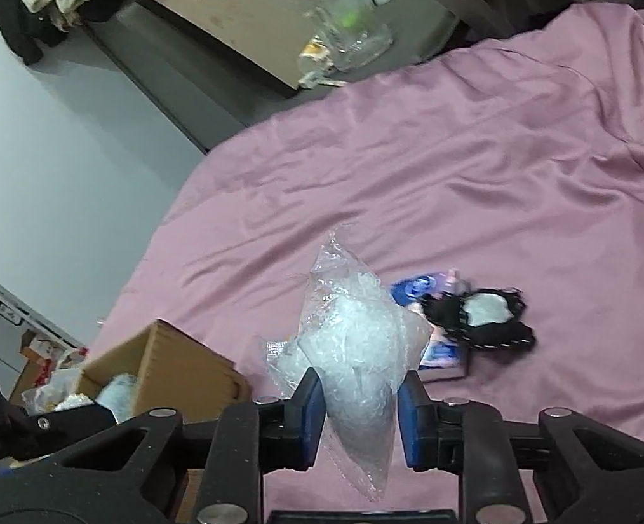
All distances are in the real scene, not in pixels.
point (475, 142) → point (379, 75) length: 26.1 centimetres
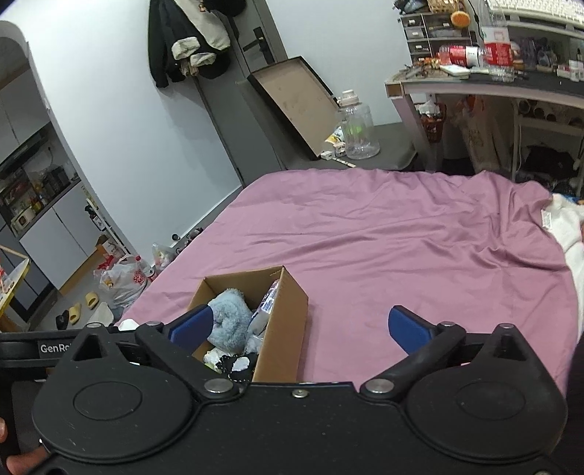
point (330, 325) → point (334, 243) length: 17.8 centimetres
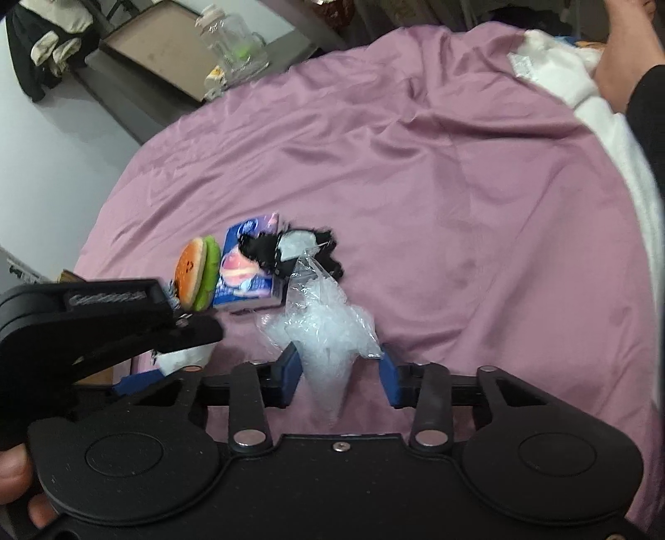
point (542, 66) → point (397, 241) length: 28.1 centimetres
